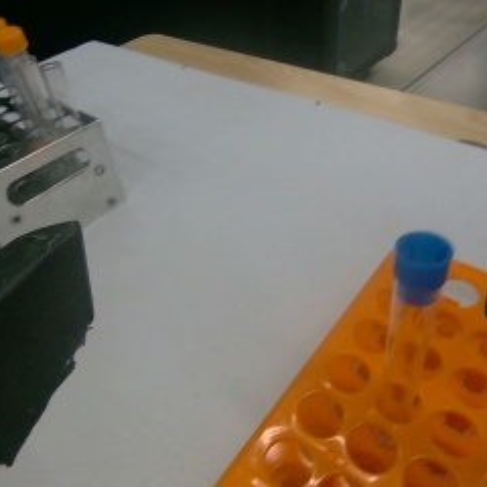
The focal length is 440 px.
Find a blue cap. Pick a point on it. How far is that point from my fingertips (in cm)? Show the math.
Where the fingertips would meet: pixel (291, 277), depth ~ 11.2 cm
Blue cap: pixel (423, 248), depth ~ 13.1 cm
Forward = object depth - fingertip depth = 13.1 - 11.2 = 1.9 cm
Right of the fingertips ~ 4.1 cm
Down from the fingertips ~ -0.7 cm
Total distance = sqrt(forward**2 + right**2 + down**2) = sqrt(1.9**2 + 4.1**2 + (-0.7)**2) = 4.6 cm
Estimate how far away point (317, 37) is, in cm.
151.7
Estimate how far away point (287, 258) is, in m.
0.304
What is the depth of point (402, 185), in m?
0.349
